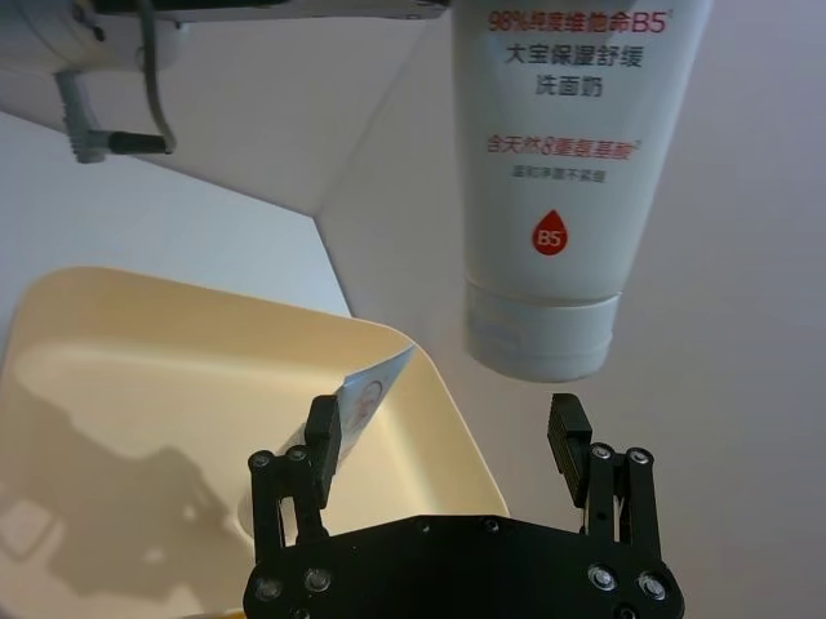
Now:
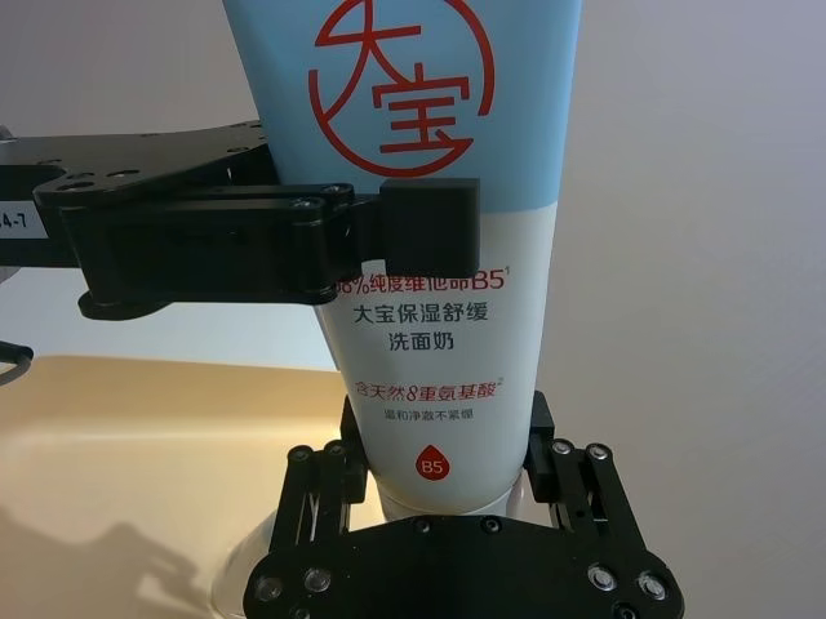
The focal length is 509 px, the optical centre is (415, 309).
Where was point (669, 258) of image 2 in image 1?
[699, 196]
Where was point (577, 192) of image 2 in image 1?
hidden
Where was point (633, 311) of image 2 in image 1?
[662, 248]
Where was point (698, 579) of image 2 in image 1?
[725, 497]
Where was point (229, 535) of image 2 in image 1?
hidden
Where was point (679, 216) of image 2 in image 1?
[710, 156]
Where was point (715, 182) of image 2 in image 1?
[747, 122]
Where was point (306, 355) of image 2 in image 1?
hidden
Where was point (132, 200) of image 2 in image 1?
moved
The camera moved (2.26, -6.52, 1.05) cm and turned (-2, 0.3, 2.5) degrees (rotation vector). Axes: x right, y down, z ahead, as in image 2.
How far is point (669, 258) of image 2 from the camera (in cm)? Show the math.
Same point in image 1: (699, 196)
Lens distortion: small
Corrected for the turn = (699, 196) rotated by (2, -0.3, -2.5) degrees = (692, 165)
Parallax in y = 165 - 258 = -93 px
Pixels from centre = 165 - 309 = -144 px
Depth = (focal length * move down - pixels from centre * move ahead) / parallax = (509 * (-6.52) - (-144) * 1.05) / (-93) = (-3318.68 - (-151.2)) / (-93) = -3167.48 / (-93) = 34.1 cm
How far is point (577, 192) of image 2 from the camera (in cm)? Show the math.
Same point in image 1: hidden, so can't triangulate
Depth ~ 39.6 cm
